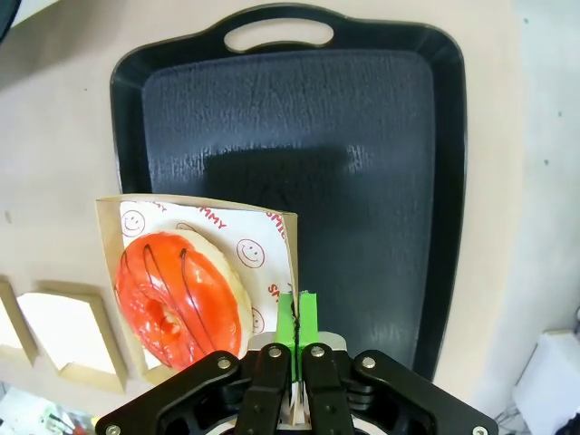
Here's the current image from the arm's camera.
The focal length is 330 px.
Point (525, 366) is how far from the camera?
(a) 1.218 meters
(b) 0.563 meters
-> a
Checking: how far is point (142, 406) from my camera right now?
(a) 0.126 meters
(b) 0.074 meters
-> b
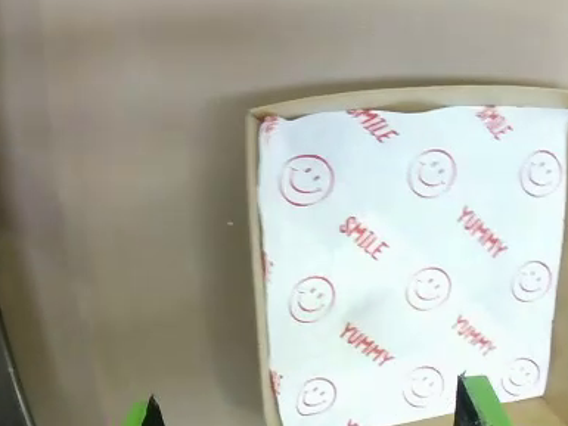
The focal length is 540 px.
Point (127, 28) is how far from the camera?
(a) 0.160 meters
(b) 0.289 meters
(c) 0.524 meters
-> a
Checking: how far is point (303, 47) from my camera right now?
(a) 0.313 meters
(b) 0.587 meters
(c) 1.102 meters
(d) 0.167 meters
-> d
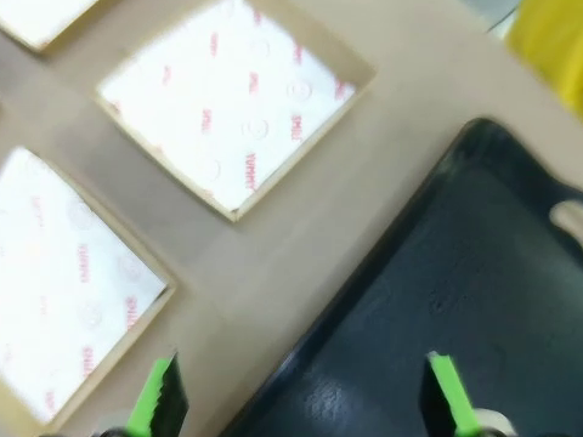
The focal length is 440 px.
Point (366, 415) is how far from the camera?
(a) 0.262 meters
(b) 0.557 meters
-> a
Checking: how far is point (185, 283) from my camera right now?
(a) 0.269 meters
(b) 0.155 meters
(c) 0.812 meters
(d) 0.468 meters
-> a
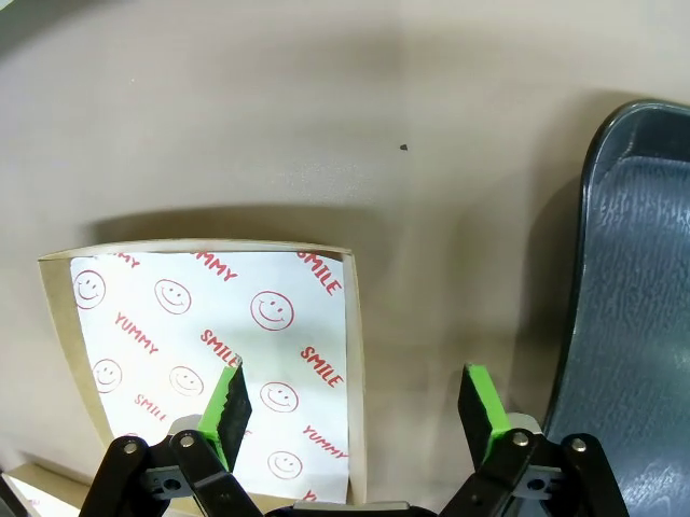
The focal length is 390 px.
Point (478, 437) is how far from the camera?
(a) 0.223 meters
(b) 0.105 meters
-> b
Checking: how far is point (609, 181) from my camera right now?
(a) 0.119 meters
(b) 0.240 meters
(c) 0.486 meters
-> a
